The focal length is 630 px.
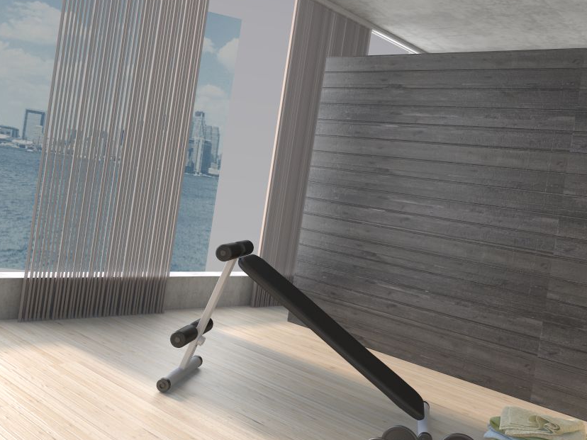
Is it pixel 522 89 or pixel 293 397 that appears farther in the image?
pixel 522 89

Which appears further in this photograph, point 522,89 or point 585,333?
point 522,89

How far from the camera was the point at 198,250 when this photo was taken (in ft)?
113

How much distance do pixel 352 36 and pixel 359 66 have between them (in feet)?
4.26

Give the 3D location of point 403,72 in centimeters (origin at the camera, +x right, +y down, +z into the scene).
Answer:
(79, -106, 450)

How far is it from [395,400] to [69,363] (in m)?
1.66

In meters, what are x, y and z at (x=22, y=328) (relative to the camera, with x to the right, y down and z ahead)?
(-1.61, 0.64, 3.78)

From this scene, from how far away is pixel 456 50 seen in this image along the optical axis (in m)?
6.59

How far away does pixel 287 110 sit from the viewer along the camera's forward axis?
17.7 ft

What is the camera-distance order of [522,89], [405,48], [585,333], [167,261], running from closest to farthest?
[585,333] → [522,89] → [167,261] → [405,48]

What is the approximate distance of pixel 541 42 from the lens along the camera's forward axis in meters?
5.84

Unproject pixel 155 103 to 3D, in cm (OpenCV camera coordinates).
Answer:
(-97, -81, 440)

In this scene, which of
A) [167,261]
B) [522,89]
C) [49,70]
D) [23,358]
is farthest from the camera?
[49,70]

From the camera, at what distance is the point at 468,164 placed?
4.13 meters

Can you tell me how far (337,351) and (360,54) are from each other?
3.83 m

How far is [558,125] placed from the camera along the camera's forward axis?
3758 mm

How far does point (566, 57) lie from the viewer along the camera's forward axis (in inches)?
148

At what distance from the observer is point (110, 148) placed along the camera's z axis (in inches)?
165

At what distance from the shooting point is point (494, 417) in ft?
9.61

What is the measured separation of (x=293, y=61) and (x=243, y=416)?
3.35m

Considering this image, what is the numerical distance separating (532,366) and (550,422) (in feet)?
3.41

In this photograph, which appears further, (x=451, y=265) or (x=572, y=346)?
(x=451, y=265)

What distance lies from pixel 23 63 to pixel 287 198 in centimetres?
2942
